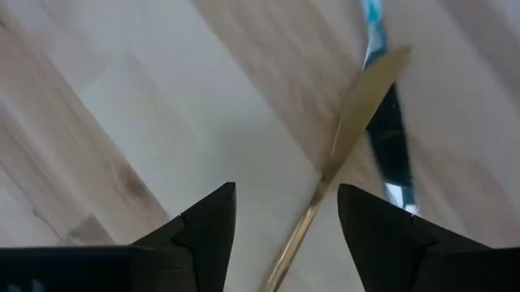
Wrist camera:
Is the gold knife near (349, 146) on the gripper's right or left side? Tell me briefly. Right for the gold knife near (349, 146).
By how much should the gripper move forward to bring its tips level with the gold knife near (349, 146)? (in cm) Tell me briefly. 2.7 cm forward.
